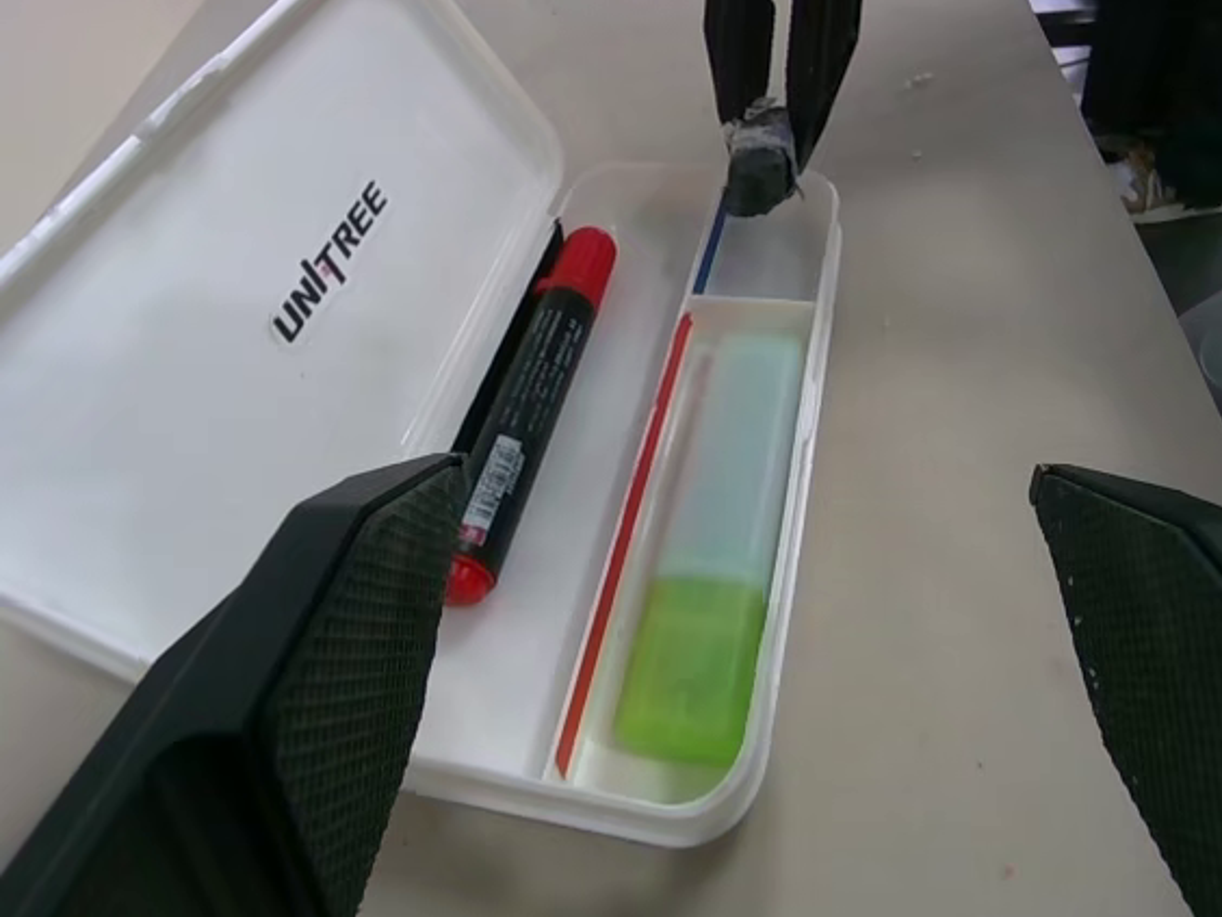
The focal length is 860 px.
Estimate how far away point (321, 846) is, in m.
0.06
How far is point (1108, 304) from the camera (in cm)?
24.5
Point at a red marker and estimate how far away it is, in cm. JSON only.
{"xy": [523, 419], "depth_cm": 21.2}
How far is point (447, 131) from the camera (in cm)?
24.2
